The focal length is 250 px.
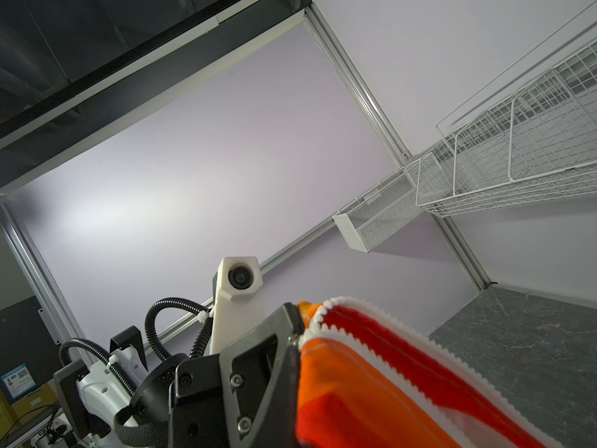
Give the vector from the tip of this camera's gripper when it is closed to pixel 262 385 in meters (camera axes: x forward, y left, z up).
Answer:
(0.052, 0.020, -0.039)

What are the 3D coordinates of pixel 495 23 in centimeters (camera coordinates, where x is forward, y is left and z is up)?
(38.2, -30.8, 29.4)

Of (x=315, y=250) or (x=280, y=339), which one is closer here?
(x=280, y=339)

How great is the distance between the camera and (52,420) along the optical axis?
673 millimetres

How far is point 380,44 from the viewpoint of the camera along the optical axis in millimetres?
622

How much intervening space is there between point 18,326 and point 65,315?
7.55 inches

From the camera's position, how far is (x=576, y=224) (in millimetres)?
447

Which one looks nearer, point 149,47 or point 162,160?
point 162,160

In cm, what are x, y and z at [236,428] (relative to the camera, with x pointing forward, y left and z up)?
(13.4, 3.2, -9.9)

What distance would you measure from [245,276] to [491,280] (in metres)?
0.790

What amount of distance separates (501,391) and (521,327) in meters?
0.155

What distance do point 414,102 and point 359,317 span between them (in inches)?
26.17

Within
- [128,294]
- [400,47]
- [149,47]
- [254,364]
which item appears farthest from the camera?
[149,47]

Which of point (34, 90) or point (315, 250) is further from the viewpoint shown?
point (34, 90)

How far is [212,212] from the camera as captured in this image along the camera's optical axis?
72.8 cm

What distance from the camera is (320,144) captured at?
766 millimetres

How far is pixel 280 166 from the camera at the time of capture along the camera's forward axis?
75.3 centimetres

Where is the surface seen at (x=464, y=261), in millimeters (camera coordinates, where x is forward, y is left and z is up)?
(745, -492, -103)

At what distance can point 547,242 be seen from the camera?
0.514 meters

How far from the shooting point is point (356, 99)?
778 mm

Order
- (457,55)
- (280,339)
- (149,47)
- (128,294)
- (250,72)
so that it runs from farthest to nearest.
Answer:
(149,47) > (250,72) > (128,294) > (457,55) > (280,339)

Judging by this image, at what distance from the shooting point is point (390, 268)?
29.35 inches

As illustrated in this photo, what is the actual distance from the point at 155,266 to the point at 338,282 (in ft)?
1.708

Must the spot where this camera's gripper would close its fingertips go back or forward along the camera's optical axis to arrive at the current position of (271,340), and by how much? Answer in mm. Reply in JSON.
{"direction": "forward", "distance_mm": 38}

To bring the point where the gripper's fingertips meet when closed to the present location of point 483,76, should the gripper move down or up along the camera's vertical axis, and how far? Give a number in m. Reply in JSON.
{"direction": "up", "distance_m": 0.295}

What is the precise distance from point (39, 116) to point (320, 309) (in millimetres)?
2476

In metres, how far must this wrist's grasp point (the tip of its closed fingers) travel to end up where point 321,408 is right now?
0.018
